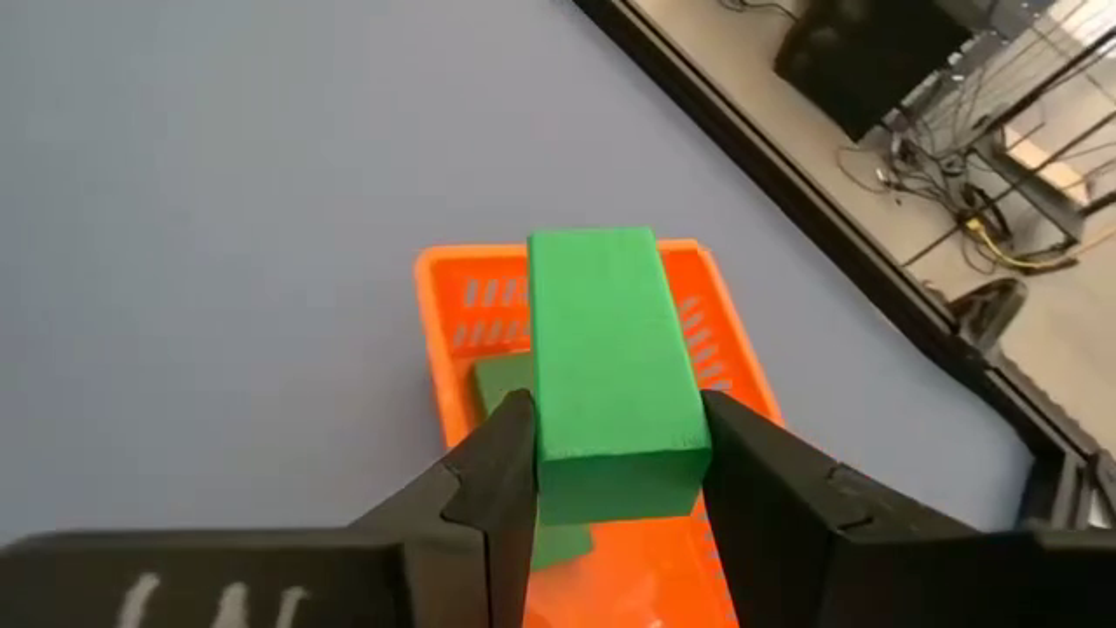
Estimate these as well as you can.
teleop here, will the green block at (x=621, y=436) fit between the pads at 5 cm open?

Yes

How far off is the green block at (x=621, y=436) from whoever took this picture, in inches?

I'd estimate 3.6 in.

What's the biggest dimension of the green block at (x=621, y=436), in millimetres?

around 60 mm

